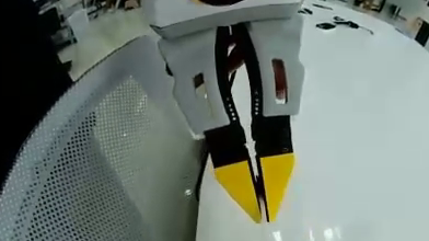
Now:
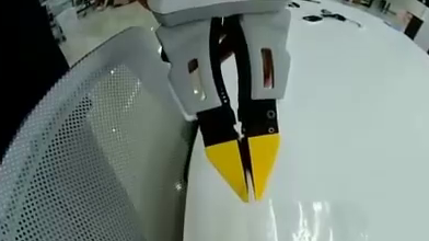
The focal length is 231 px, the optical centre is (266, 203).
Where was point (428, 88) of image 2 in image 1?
out of view
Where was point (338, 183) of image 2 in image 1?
[351, 200]
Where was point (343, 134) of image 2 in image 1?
[356, 147]
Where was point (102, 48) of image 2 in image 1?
[108, 61]
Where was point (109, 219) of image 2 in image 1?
[118, 237]
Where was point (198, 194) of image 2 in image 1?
[208, 211]
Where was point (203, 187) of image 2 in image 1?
[213, 204]
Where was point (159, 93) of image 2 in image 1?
[168, 106]
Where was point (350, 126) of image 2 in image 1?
[364, 139]
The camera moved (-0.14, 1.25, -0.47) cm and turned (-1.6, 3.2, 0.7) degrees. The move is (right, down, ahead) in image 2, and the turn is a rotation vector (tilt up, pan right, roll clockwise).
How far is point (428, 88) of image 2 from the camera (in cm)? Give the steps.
Match in image 1: out of view, so can't triangulate
Depth by eye ≈ 58.7 cm
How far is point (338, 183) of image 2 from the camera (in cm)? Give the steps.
Match in image 1: (351, 200)
Lens distortion: too large to triangulate
Depth by eye ≈ 29.3 cm
